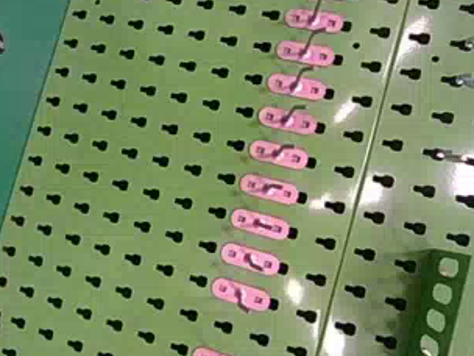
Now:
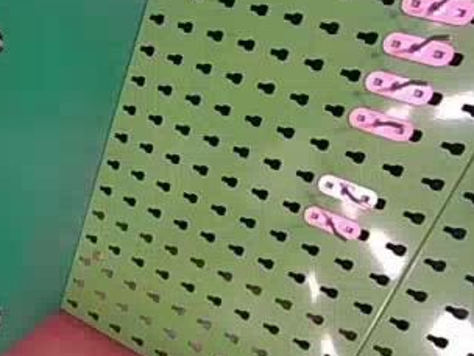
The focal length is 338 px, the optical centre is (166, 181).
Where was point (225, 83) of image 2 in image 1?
[94, 255]
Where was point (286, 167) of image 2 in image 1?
[160, 342]
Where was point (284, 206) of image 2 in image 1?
out of view
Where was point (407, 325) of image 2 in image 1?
out of view
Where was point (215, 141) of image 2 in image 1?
[90, 313]
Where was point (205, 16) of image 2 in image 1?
[71, 190]
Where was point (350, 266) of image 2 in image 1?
out of view
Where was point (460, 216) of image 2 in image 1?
out of view
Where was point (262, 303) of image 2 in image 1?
out of view
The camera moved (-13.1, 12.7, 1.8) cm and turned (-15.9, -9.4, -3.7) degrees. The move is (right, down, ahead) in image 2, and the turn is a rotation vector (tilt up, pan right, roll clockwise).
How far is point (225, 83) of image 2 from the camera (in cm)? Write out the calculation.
In image 1: (94, 255)
Lens distortion: small
Corrected for the turn = (94, 255) rotated by (15.9, 9.4, 3.7) degrees = (150, 157)
Parallax in x = 150 − 225 = -75 px
Pixels from centre = 150 − 166 = -16 px
Depth = (focal length × move right − pixels from centre × move ahead) / parallax = (338 × (-13.1) − (-16) × 1.8) / (-75) = (-4427.8 − (-28.8)) / (-75) = -4399 / (-75) = 58.7 cm
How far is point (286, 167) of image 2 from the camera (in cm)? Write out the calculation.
In image 1: (160, 342)
Lens distortion: small
Corrected for the turn = (160, 342) rotated by (15.9, 9.4, 3.7) degrees = (208, 240)
Parallax in x = 208 − 286 = -78 px
Pixels from centre = 208 − 166 = 42 px
Depth = (focal length × move right − pixels from centre × move ahead) / parallax = (338 × (-13.1) − 42 × 1.8) / (-78) = (-4427.8 − 75.6) / (-78) = -4503.4 / (-78) = 57.7 cm
